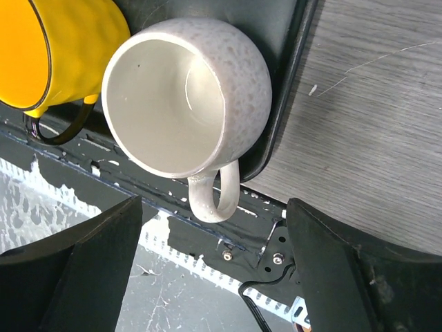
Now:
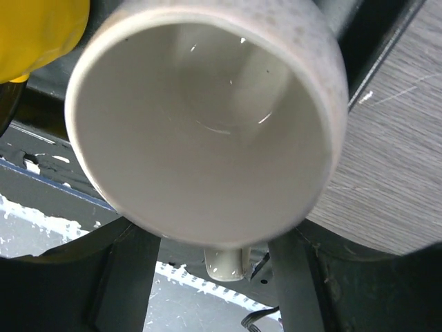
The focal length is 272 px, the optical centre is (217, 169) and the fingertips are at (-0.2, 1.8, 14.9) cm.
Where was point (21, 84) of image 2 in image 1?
[90, 106]
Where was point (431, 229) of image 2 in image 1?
[405, 205]
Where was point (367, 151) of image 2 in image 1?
[326, 134]
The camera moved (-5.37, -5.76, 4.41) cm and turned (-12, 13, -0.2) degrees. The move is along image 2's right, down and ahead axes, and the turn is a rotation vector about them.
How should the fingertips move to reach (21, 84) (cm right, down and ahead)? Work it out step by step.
In image 1: (90, 106)
Lens distortion: small
Corrected for the turn = (90, 106) rotated by (12, -13, 0.2) degrees = (-11, 25)
Disparity in y = 25 - 84 = -59 px
Pixels from centre = 25 - 169 = -144 px
Depth = (focal length · move down - pixels from centre · move ahead) / disparity = (272 · (-5.76) - (-144) · 4.41) / (-59) = (-1566.72 - (-635.04)) / (-59) = -931.68 / (-59) = 15.8 cm
Right of the camera ≈ -11.6 cm
Down from the camera ≈ -5.0 cm
Offset = (right, down, depth) - fingertips = (-11.6, -5.0, 15.8) - (-0.2, 1.8, 14.9) = (-11.4, -6.8, 0.9) cm
Between the fingers? no
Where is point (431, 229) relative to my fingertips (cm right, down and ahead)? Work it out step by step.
In image 1: (405, 205)
Lens distortion: small
Corrected for the turn = (405, 205) rotated by (12, -13, 0.2) degrees = (324, 147)
Disparity in x = 324 - 431 = -107 px
Pixels from centre = 324 - 217 = 107 px
Depth = (focal length · move right - pixels from centre · move ahead) / disparity = (272 · (-5.37) - 107 · 4.41) / (-107) = (-1460.64 - 471.87) / (-107) = -1932.51 / (-107) = 18.1 cm
Right of the camera ≈ 14.5 cm
Down from the camera ≈ 4.1 cm
Offset = (right, down, depth) - fingertips = (14.5, 4.1, 18.1) - (-0.2, 1.8, 14.9) = (14.7, 2.3, 3.2) cm
Between the fingers? no
